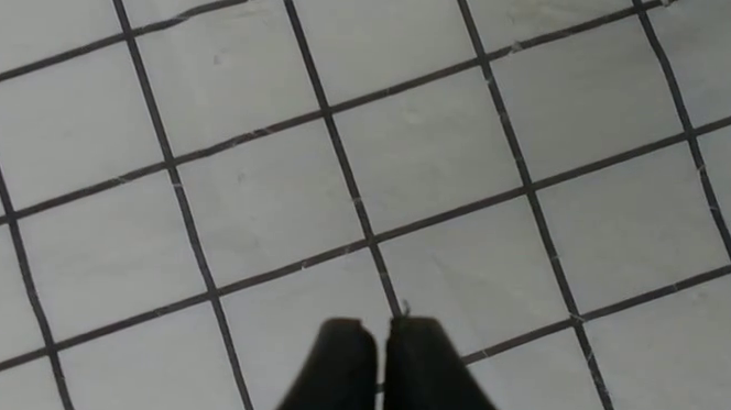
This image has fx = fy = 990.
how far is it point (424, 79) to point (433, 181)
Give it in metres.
~0.030 m

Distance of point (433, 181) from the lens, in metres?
The camera is 0.282 m from point (433, 181).

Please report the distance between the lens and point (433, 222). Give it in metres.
The depth is 0.282 m.

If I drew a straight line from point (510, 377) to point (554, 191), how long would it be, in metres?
Around 0.053 m.

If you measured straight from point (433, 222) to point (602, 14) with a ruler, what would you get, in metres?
approx 0.078 m

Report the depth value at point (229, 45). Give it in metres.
Roughly 0.283 m.

